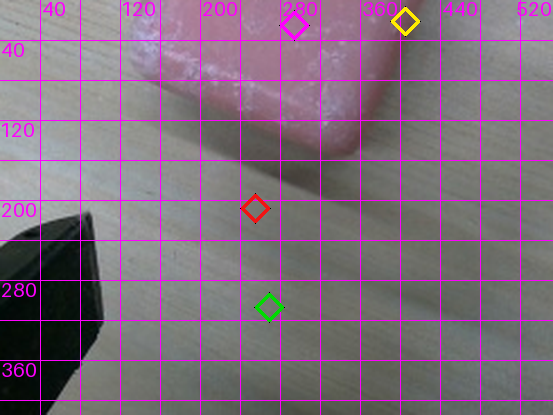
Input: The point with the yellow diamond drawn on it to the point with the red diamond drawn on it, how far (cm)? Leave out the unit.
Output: 6.0
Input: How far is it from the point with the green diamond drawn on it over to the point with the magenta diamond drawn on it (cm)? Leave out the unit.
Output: 7.4
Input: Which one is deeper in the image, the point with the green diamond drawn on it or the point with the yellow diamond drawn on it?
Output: point with the green diamond drawn on it
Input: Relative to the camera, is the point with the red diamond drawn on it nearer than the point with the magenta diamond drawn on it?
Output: nope
